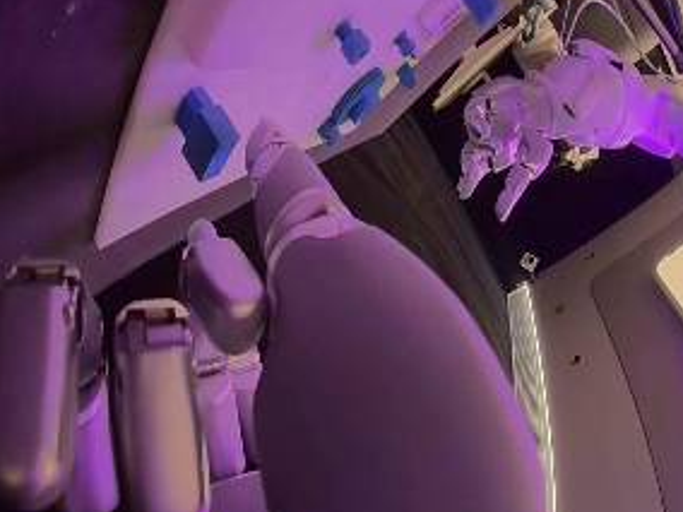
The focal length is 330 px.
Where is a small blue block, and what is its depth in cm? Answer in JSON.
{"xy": [208, 133], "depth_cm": 11.5}
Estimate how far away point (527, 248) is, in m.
2.671
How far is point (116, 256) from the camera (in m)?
0.207
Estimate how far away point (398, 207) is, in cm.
152.6
